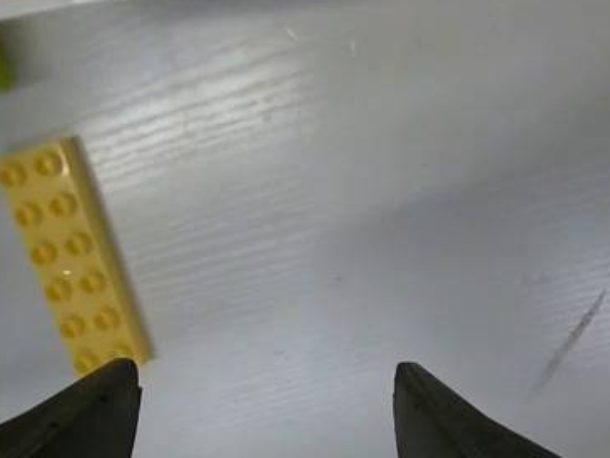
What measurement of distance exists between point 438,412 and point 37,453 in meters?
0.063

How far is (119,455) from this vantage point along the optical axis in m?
0.129

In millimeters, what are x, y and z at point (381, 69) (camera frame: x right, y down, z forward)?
(26, -54, 231)

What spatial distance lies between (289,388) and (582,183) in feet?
0.441

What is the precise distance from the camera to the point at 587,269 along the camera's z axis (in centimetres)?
23.5

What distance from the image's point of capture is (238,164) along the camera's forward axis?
24.6 cm

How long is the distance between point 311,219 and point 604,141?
10.4cm

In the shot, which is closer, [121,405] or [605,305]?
[121,405]

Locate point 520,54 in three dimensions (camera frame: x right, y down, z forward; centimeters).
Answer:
(7.1, -5.7, 22.3)

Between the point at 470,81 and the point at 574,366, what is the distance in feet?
0.367

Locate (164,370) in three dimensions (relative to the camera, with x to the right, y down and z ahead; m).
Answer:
(-0.059, 0.060, 0.271)

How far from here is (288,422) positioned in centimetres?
26.8

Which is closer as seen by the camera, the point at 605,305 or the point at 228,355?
the point at 605,305

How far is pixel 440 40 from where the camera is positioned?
22.6 centimetres

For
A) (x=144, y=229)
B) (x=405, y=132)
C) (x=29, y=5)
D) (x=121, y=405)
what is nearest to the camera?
(x=121, y=405)

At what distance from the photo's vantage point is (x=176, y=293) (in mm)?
262

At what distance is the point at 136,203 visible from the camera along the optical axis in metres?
0.256

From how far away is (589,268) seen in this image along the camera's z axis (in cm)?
23.5

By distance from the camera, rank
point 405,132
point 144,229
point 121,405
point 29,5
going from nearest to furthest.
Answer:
point 121,405 < point 29,5 < point 405,132 < point 144,229

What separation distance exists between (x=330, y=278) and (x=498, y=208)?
0.218ft

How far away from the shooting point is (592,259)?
0.768 feet

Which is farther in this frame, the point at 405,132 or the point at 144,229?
the point at 144,229

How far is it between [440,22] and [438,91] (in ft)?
0.072
